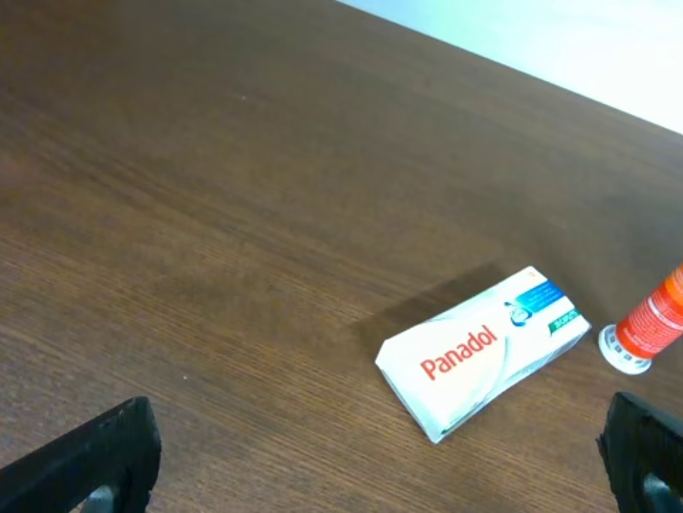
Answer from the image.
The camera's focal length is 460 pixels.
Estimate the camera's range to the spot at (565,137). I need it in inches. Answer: It's 18.0 inches away.
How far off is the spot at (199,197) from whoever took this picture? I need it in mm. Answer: The camera is 313 millimetres from the spot at (199,197).
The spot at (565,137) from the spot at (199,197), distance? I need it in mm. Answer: Best guess: 364 millimetres.
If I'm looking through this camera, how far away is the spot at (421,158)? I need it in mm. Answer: The depth is 386 millimetres.
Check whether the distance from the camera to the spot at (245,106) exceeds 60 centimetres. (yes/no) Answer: no
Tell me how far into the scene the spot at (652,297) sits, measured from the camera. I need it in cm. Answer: It's roughly 24.8 centimetres from the lens.
